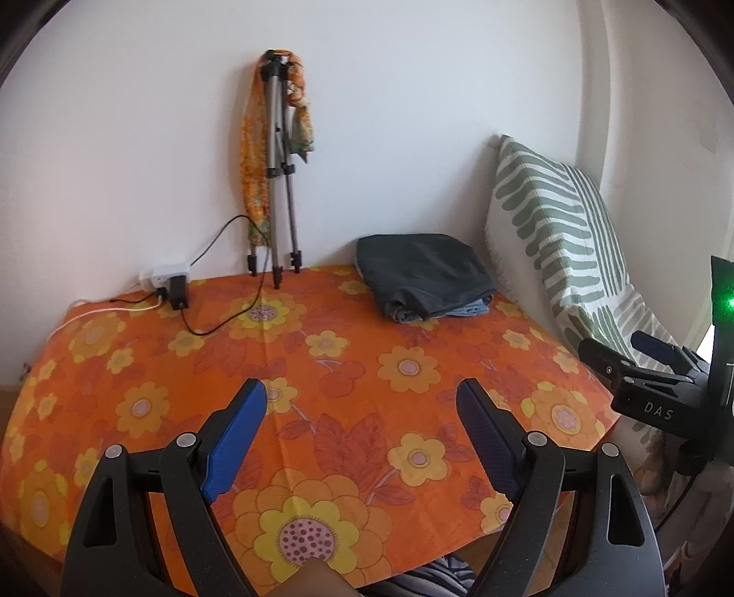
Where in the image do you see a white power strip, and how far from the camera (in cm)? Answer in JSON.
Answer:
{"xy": [167, 275], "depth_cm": 49.3}

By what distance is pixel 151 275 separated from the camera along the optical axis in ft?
1.642

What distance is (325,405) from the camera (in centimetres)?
35.1

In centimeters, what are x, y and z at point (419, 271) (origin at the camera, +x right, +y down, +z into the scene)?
(12.0, -6.5, 56.9)

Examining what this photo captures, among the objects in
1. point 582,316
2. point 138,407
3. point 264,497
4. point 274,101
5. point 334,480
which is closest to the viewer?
point 264,497

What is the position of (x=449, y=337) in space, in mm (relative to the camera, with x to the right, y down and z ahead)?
(163, 62, 499)

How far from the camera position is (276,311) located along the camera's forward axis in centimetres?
52.4

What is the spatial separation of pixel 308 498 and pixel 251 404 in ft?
0.698

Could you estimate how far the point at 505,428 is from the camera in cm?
7.8

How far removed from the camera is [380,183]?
0.636 meters

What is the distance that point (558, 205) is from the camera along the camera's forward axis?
599 millimetres

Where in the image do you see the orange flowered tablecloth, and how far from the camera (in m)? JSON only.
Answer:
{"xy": [321, 367], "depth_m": 0.410}

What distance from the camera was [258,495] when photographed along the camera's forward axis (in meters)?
0.233

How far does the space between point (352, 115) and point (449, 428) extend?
24.46 inches

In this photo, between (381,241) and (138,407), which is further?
(381,241)

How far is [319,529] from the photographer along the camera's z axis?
20.9 centimetres

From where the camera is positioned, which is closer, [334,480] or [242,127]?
[334,480]

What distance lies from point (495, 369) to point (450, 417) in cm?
14.3

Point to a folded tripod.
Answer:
(277, 175)

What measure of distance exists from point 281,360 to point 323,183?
1.316ft
